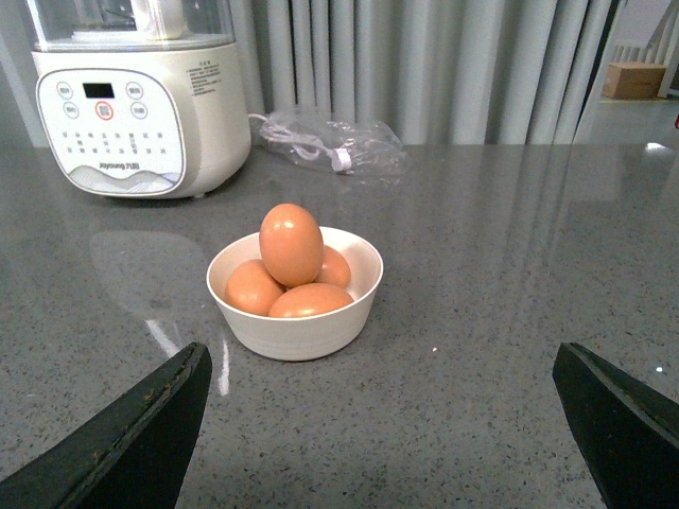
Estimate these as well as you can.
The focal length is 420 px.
gripper advance needed to reach the top egg at (292, 244): 15.7 cm
finger-to-bowl at (302, 334) gap: 14.9 cm
lateral correction for the top egg at (292, 244): Left
